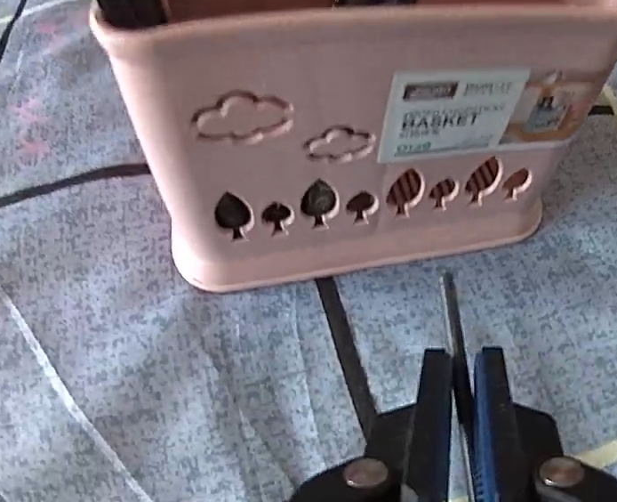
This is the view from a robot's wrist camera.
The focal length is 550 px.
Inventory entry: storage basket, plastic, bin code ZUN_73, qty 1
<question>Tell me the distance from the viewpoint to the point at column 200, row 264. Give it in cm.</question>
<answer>Approx. 19.4cm.</answer>
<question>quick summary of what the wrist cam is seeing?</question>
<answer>A pink plastic basket with cloud and tree cutouts sits on grey patterned fabric, with a black gripper holding a thin dark rod in front of it.</answer>
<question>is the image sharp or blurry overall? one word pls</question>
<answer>Blurry</answer>
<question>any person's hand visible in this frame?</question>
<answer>No, there's no hand in view.</answer>
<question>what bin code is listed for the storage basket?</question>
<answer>Bin code ZUN_73</answer>
